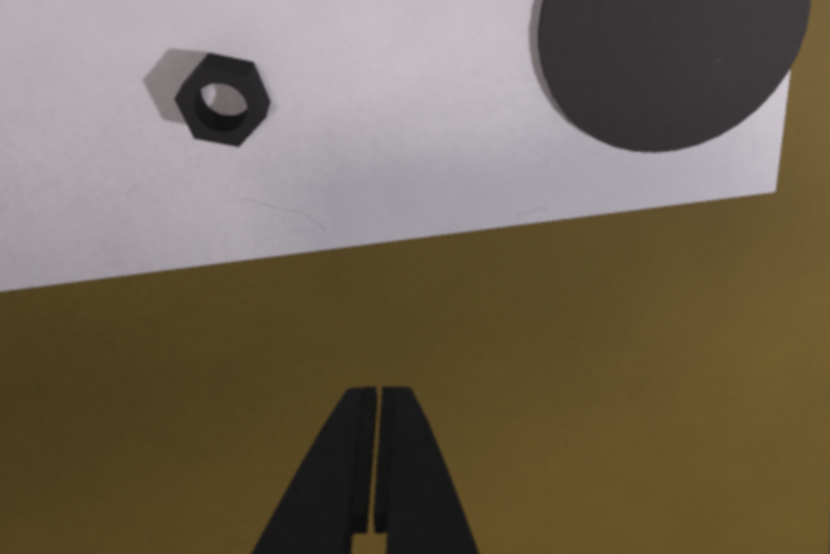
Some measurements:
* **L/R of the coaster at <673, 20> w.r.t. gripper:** Right
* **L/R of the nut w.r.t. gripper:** Left
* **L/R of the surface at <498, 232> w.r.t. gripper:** Right
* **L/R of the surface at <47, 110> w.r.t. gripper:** Left
